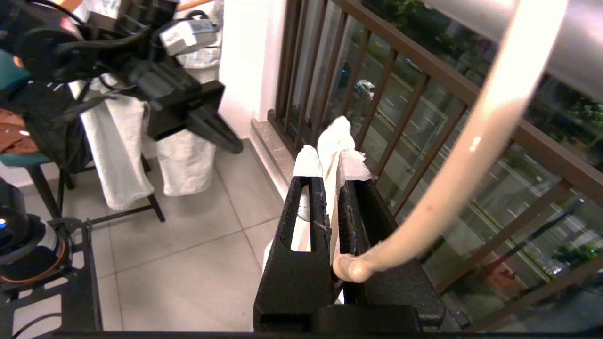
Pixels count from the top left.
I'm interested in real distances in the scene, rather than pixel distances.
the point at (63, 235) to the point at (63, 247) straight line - 0.020 m
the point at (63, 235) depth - 0.456 m
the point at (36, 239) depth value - 0.400 m
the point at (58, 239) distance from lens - 0.443 m
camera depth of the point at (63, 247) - 0.447 m
